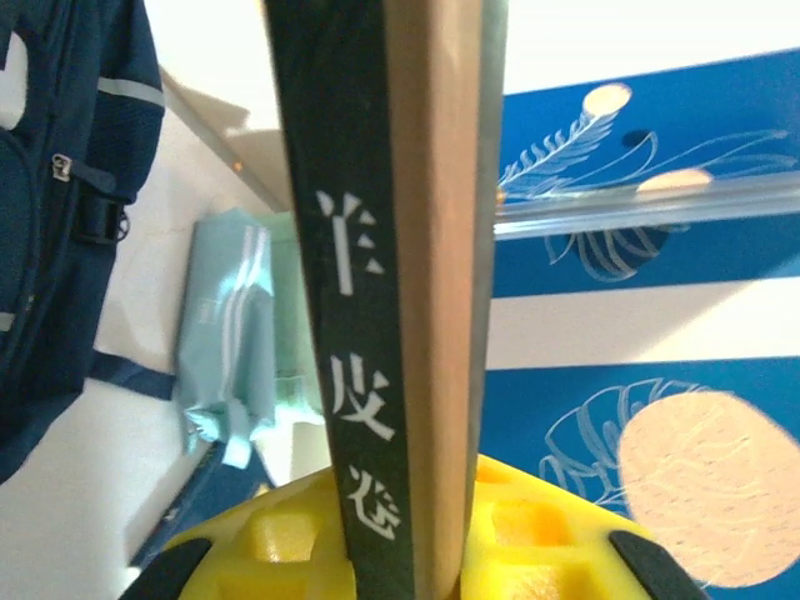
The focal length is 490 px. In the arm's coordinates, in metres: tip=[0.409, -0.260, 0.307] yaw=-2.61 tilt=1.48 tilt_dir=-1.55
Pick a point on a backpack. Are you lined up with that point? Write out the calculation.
Backpack: at (81, 99)
Going straight down, the gripper lands: left of the picture
Error right in the picture ≈ 0.046 m
Error up in the picture ≈ 0.252 m
Picture right, in the arm's axes = (cos(yaw), sin(yaw)) = (cos(-2.61), sin(-2.61)) = (-0.862, -0.507)
Picture up, in the arm's axes = (-sin(yaw), cos(yaw)) = (0.507, -0.862)
Move = error right × picture right + error up × picture up = 0.046 × (-0.862, -0.507) + 0.252 × (0.507, -0.862) = (0.088, -0.241) m
Target = tip + move = (0.409, -0.260) + (0.088, -0.241) = (0.497, -0.501) m
Distance to move = √(0.088² + (-0.241)²) = 0.257 m
Lined up (within 0.02 m)? 0.257 ≥ 0.02, so no
